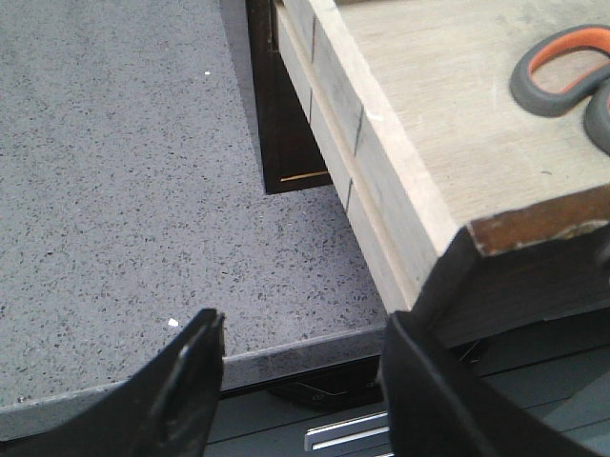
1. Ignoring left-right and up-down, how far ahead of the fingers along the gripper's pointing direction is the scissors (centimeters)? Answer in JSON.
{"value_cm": 12.9}
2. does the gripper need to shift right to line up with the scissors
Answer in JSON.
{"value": true}
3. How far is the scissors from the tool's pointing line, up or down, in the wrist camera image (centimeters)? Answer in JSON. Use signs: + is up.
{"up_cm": 4.1}
